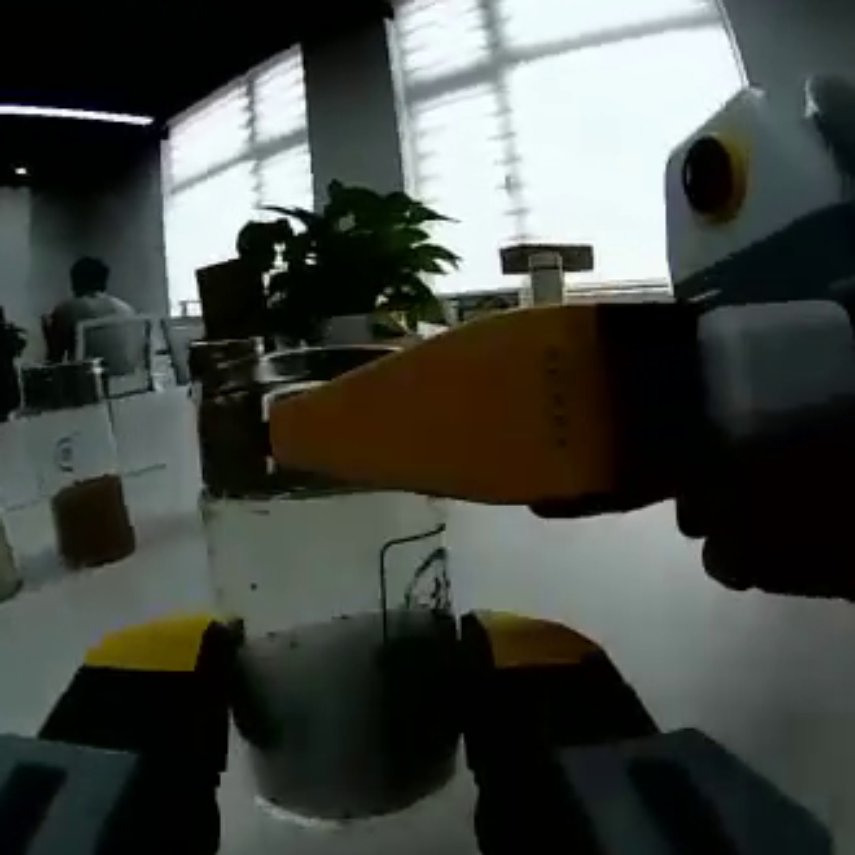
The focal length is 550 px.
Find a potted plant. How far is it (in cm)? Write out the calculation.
Position in the image: (345, 265)
Edge pixels: (250, 271), (436, 241)
Apparent size = √((436 - 250)² + (271 - 241)²) = 188 px
Physical size ≈ 32.5 cm
Distance from the camera = focal length × physical size / apparent size = 550 × 32.5 / 188 = 95.1 cm
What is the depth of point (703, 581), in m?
0.200
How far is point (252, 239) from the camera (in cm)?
94.5
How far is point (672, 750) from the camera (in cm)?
5.2
